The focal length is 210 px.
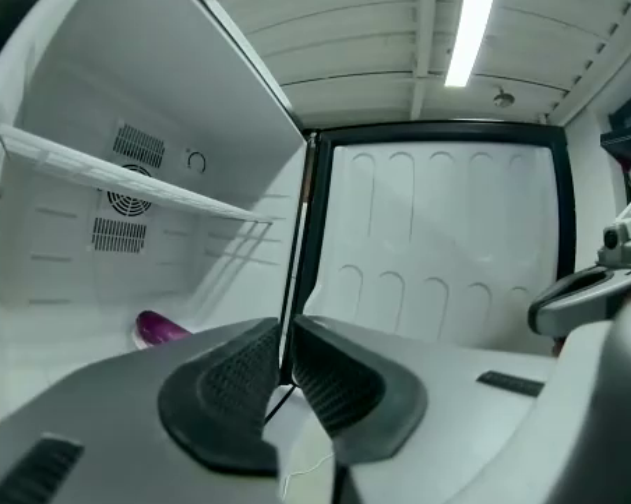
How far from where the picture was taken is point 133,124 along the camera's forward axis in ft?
0.63

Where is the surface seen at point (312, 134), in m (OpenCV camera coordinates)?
(-0.002, -0.197, 0.323)

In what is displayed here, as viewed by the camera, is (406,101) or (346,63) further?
(406,101)

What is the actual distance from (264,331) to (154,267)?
0.32 m

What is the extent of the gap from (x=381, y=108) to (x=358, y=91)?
42.4cm

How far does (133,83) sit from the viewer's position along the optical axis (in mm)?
149

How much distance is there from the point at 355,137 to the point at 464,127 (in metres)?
0.16

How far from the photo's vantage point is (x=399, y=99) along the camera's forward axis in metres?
2.03

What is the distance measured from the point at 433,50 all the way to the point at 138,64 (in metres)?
2.29

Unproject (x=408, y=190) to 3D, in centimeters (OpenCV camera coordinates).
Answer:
(12.9, -8.0, 27.5)

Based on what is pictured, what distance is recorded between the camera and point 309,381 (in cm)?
10.0

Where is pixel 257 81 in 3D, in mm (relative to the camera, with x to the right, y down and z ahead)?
(-61, -193, 186)

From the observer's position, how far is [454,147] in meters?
0.25

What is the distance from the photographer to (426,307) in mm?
265

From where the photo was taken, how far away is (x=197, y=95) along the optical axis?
19.9 centimetres

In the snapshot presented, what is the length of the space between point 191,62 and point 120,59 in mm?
85

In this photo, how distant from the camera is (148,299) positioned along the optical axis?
295mm

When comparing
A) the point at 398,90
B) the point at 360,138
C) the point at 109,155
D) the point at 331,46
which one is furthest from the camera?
the point at 398,90

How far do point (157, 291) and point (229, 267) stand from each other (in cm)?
13.8

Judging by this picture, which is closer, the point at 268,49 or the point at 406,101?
the point at 268,49

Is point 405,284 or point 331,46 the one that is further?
point 331,46

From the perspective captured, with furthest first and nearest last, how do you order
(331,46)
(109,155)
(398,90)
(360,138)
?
(398,90), (331,46), (360,138), (109,155)

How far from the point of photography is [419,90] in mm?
1668
